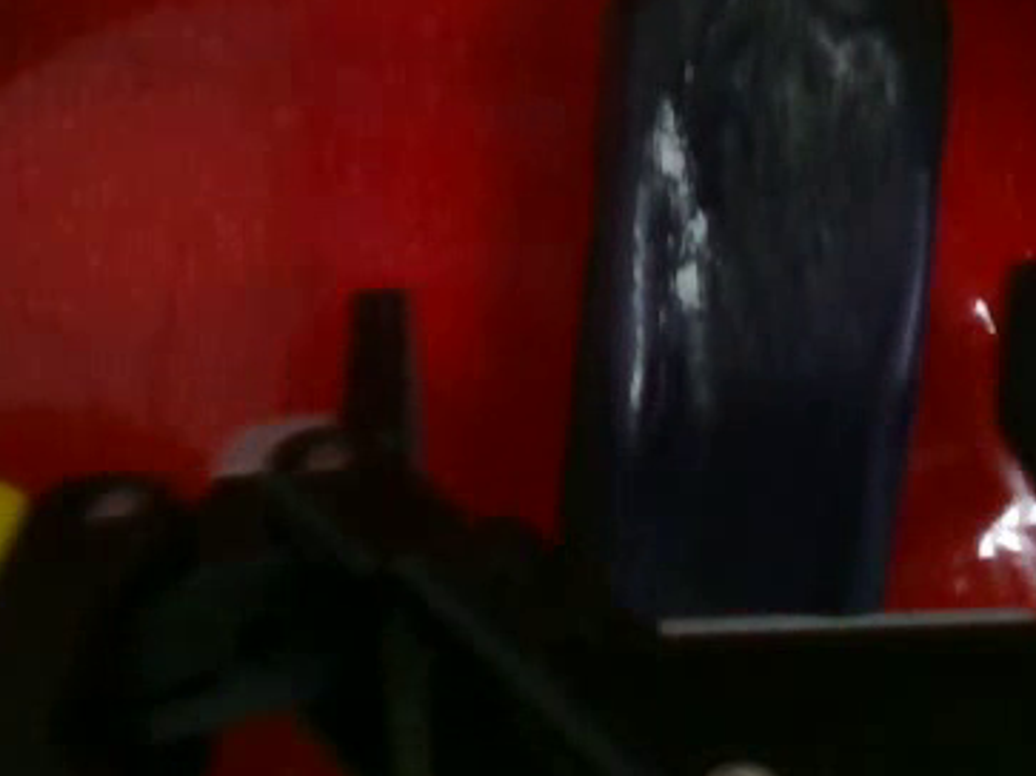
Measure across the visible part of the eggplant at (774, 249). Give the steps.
Physical span ≈ 3.5 cm
Edges: (594, 230), (929, 267)
Apparent span = √((929 - 594)² + (267 - 230)²) = 337 px
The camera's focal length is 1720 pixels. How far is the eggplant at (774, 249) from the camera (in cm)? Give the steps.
Distance = focal length · physical span / apparent span = 1720 · 3.5 / 337 = 17.9 cm
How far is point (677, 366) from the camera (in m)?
0.179
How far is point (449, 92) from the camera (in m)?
0.218
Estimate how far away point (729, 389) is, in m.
0.179
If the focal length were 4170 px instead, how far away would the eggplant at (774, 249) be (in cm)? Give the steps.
Distance = focal length · physical span / apparent span = 4170 · 3.5 / 337 = 43.3 cm
